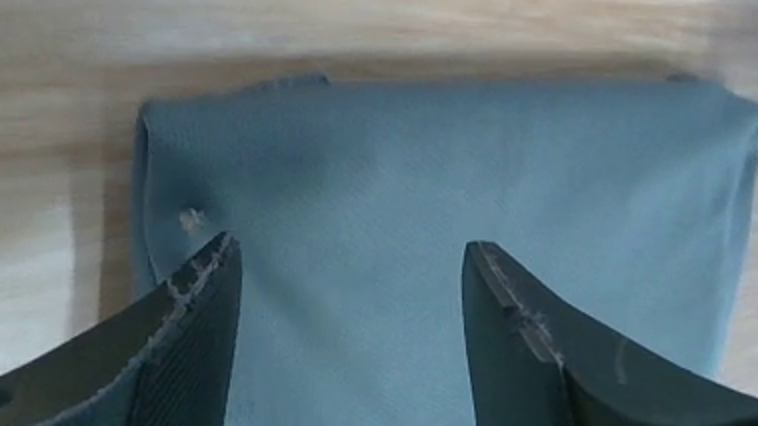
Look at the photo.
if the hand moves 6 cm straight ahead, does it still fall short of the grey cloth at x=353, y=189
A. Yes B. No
B
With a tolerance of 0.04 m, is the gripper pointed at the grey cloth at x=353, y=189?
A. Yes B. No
A
